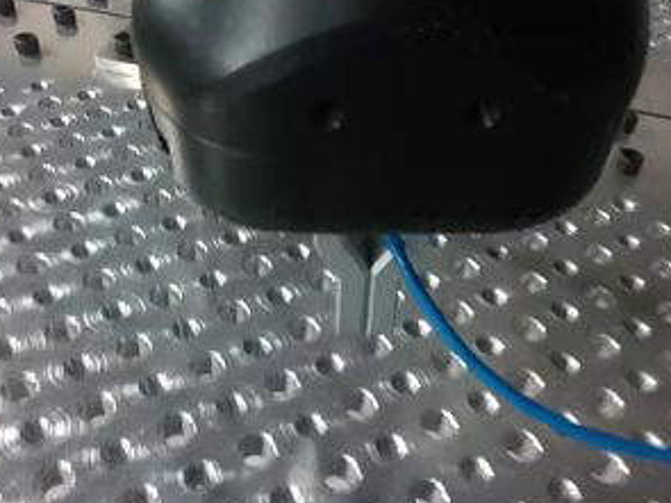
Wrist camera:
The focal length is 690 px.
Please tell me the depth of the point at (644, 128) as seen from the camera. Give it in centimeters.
Around 28.1 centimeters
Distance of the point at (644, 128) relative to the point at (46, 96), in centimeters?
Around 23.3 centimeters
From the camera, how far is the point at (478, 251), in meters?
Around 0.217 meters
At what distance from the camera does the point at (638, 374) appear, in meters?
Around 0.186 meters
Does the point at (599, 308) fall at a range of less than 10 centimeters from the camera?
No
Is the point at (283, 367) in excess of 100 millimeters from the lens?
Yes
